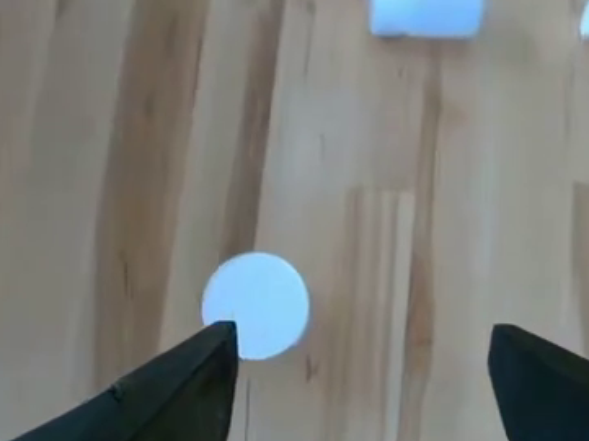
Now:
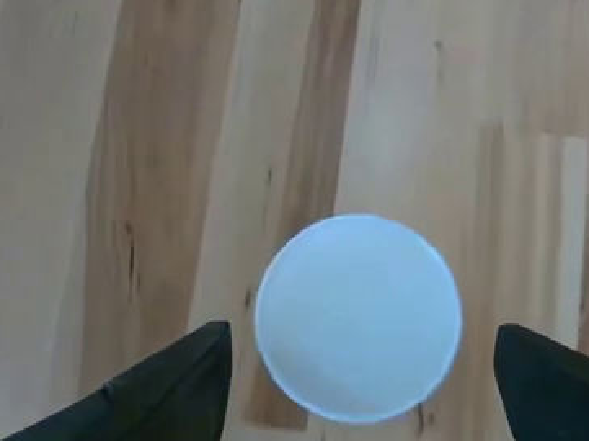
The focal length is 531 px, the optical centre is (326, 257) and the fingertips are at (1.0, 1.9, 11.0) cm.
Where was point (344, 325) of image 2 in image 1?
[249, 309]
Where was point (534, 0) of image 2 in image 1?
[383, 105]
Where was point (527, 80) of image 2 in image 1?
[377, 157]
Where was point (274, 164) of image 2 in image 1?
[216, 216]
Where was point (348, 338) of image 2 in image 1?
[251, 316]
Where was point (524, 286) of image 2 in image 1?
[373, 287]
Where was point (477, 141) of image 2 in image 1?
[345, 198]
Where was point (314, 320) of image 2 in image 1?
[234, 307]
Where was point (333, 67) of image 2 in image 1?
[254, 153]
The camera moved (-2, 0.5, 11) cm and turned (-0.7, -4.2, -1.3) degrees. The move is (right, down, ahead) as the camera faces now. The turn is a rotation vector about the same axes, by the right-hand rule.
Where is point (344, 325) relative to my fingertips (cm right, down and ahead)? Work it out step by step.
Same point in image 1: (249, 309)
Lens distortion: small
With the camera's turn undone = (249, 309) rotated by (0.7, 4.2, 1.3) degrees = (287, 301)
Shift in x = 287 - 344 = -57 px
Pixels from centre = 287 - 326 = -39 px
Depth = (focal length * move right - pixels from centre * move ahead) / shift = (531 * (-2) - (-39) * 11) / (-57) = (-1062 - (-429)) / (-57) = -633 / (-57) = 11.1 cm
Right of the camera = (x - centre x) * depth / focal length = (344 - 326) * 11.1 / 531 = 0.4 cm
Down from the camera = (y - centre y) * depth / focal length = (325 - 257) * 11.1 / 531 = 1.4 cm
From the fingertips = (right, down, depth) - fingertips = (0.4, 1.4, 11.1) - (1.0, 1.9, 11.0) = (-0.6, -0.5, 0.1) cm
Between the fingers? yes
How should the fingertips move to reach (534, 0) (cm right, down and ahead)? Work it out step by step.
Same point in image 1: (383, 105)
Lens distortion: small
With the camera's turn undone = (383, 105) rotated by (0.7, 4.2, 1.3) degrees = (427, 98)
Shift in x = 427 - 534 = -107 px
Pixels from centre = 427 - 326 = 101 px
Depth = (focal length * move right - pixels from centre * move ahead) / shift = (531 * (-2) - 101 * 11) / (-107) = (-1062 - 1111) / (-107) = -2173 / (-107) = 20.3 cm
Right of the camera = (x - centre x) * depth / focal length = (534 - 326) * 20.3 / 531 = 8.0 cm
Down from the camera = (y - centre y) * depth / focal length = (0 - 257) * 20.3 / 531 = -9.8 cm
From the fingertips = (right, down, depth) - fingertips = (8.0, -9.8, 20.3) - (1.0, 1.9, 11.0) = (7.0, -11.7, 9.3) cm
Between the fingers? no
